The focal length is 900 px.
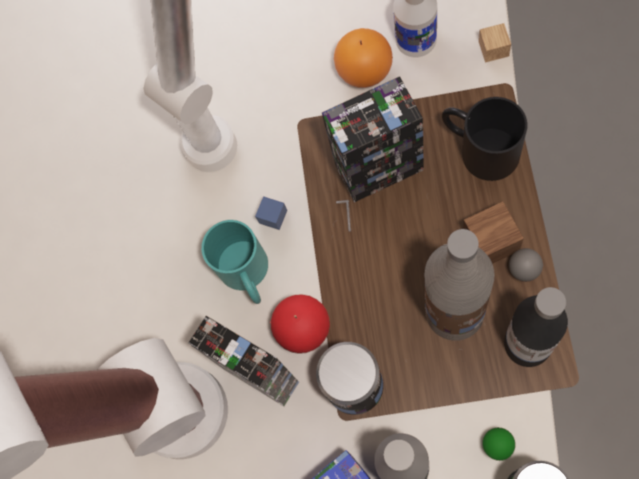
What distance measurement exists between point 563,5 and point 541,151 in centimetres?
40.2

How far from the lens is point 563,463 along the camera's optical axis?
6.380ft

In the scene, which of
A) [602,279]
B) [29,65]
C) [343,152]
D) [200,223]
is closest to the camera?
[343,152]

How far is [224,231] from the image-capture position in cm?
117.5

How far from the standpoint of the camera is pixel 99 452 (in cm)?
116.8

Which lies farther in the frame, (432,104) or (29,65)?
(29,65)

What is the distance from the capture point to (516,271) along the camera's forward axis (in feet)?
3.740

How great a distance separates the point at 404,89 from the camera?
3.557 feet

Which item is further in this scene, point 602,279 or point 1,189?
point 602,279

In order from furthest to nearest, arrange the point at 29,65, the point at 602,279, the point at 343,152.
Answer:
the point at 602,279, the point at 29,65, the point at 343,152

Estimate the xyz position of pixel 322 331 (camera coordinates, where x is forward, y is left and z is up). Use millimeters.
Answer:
(1127, -4, -116)

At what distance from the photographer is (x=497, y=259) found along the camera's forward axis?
1172mm

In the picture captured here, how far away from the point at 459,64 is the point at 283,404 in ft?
1.757

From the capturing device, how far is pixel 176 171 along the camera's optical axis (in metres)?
1.276

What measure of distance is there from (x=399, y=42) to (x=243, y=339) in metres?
0.510

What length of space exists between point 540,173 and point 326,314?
1.160 metres

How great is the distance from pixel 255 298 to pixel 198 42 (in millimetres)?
427

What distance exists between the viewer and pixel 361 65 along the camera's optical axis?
1.217 metres

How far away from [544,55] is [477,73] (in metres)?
1.051

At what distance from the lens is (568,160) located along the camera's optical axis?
2148mm

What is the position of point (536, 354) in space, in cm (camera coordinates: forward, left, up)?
(104.6, -25.2, -13.3)

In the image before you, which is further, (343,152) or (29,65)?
(29,65)

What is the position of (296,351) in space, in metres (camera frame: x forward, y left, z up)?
(1.134, 0.029, -0.141)
